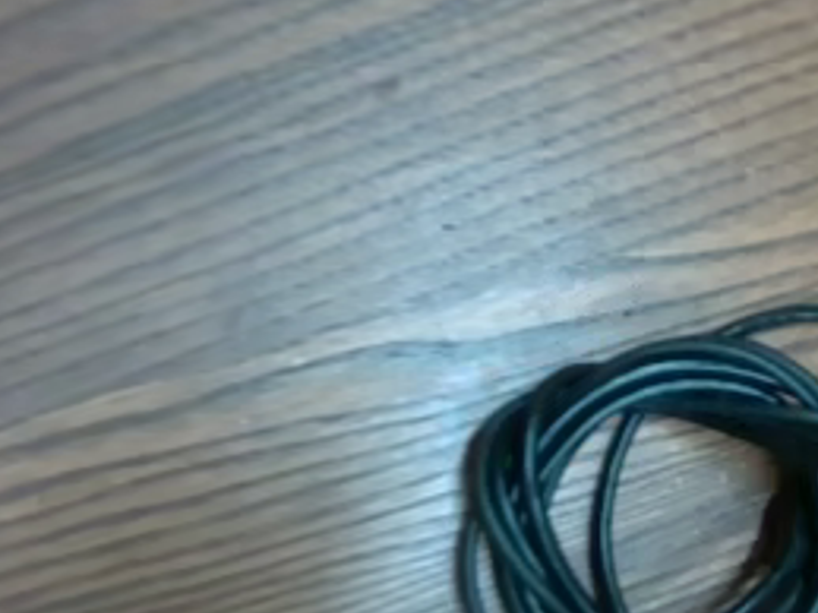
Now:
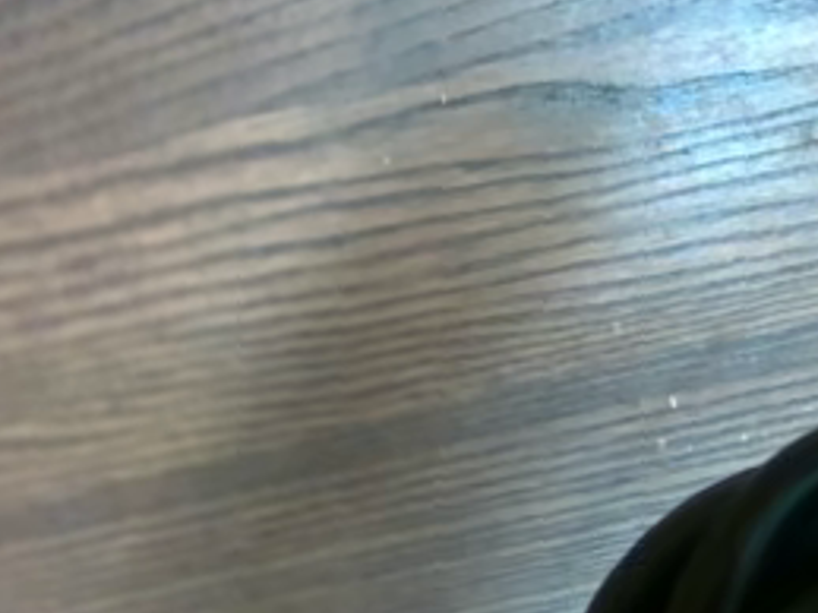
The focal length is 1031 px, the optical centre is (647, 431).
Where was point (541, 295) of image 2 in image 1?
[397, 530]
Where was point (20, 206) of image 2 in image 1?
out of view
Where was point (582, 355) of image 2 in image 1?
[442, 582]
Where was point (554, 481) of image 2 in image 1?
out of view
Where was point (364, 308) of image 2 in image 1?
[228, 560]
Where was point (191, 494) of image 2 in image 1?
out of view
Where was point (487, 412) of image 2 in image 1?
out of view
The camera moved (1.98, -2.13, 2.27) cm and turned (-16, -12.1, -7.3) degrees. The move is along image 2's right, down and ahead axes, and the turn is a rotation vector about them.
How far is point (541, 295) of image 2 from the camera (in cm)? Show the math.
Same point in image 1: (397, 530)
Lens distortion: small
Without the rotation = (397, 530) rotated by (16, 12.1, 7.3) degrees = (626, 222)
Parallax in x = 626 - 541 = 85 px
Pixels from centre = 626 - 647 = -21 px
Depth = (focal length × move right - pixels from centre × move ahead) / parallax = (1031 × 1.98 - (-21) × 2.27) / 85 = (2041.38 - (-47.67)) / 85 = 2089.05 / 85 = 24.6 cm
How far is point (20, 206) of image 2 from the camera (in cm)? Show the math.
Same point in image 1: out of view, so can't triangulate
Depth by eye ≈ 22.8 cm
